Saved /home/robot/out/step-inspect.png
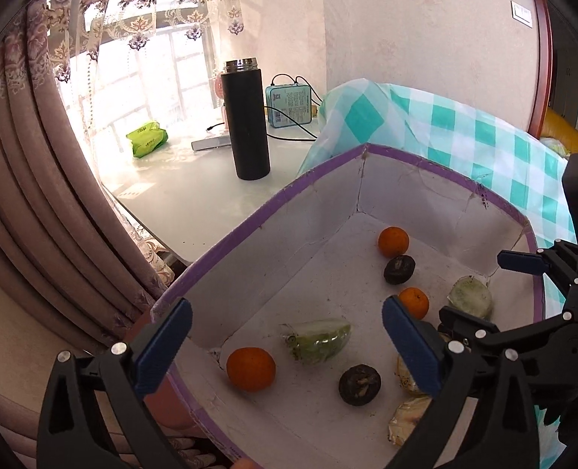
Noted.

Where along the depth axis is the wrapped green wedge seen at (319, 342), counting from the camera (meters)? 0.183
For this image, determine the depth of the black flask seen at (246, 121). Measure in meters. 0.334
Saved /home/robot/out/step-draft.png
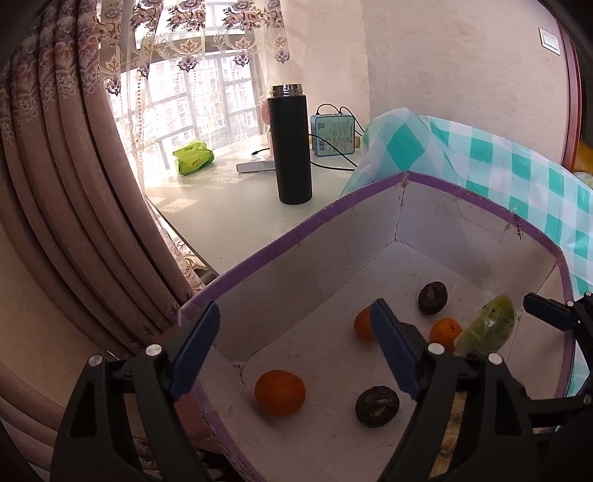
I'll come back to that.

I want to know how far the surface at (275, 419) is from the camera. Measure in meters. 0.165
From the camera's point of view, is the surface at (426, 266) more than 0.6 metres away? No
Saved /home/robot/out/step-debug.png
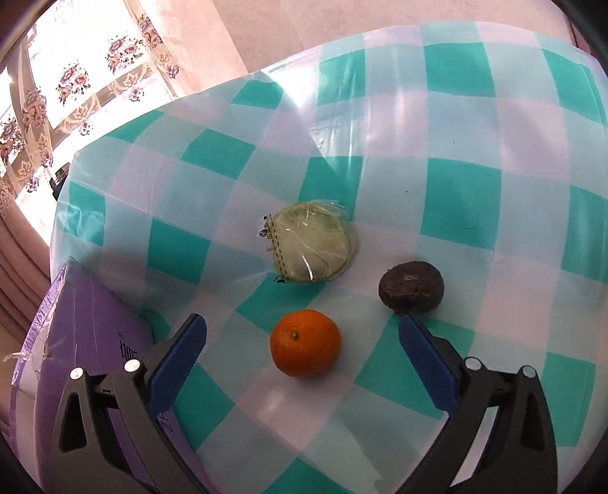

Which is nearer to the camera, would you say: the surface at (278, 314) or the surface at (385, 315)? surface at (385, 315)
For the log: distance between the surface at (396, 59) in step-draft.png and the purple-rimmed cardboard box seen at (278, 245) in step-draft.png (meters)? 0.977
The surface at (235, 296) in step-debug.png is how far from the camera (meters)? 0.199
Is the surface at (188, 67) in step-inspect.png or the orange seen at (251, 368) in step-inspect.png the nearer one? orange seen at (251, 368) in step-inspect.png
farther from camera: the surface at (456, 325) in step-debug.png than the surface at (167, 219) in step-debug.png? No
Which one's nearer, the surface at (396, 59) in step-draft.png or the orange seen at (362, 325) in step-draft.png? orange seen at (362, 325) in step-draft.png
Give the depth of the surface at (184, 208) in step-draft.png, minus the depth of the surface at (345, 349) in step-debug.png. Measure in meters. 0.324
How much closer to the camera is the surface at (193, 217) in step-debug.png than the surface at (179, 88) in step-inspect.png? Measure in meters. 0.667
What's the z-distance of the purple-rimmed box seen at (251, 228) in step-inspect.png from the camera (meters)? 0.190
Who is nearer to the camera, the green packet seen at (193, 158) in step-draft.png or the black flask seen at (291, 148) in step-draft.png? black flask
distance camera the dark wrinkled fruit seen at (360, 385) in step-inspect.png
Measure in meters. 0.164
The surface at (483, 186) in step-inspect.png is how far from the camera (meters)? 0.200
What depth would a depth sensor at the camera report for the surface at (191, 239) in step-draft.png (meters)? 0.365
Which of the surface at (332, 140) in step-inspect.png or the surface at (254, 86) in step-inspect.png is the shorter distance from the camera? surface at (332, 140) in step-inspect.png
